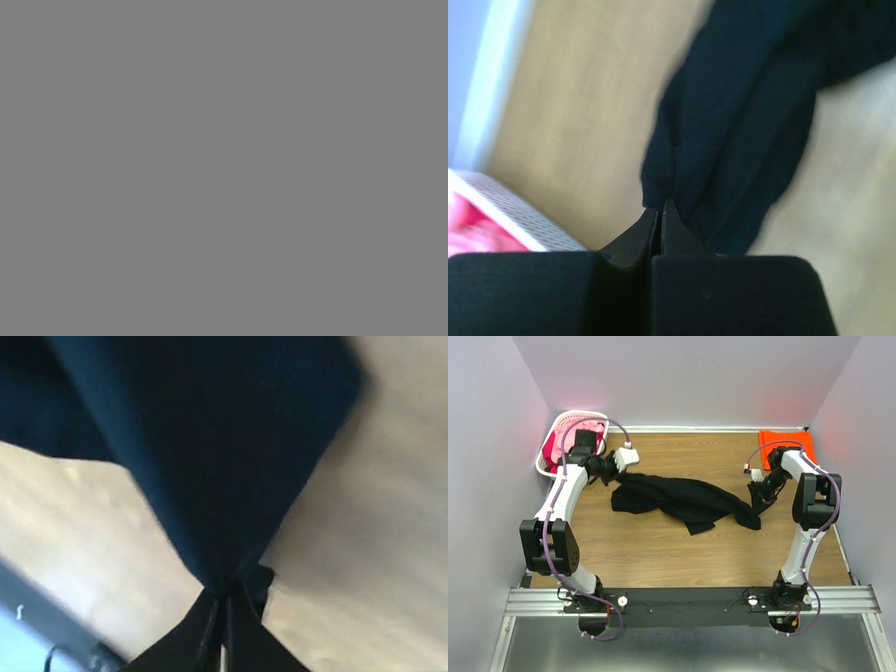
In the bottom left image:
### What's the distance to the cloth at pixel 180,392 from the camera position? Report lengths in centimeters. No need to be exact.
15

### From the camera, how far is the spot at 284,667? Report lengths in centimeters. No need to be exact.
8

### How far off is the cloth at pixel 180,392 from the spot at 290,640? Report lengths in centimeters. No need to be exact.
14

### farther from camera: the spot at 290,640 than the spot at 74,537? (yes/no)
No.

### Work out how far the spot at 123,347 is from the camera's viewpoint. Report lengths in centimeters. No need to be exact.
15

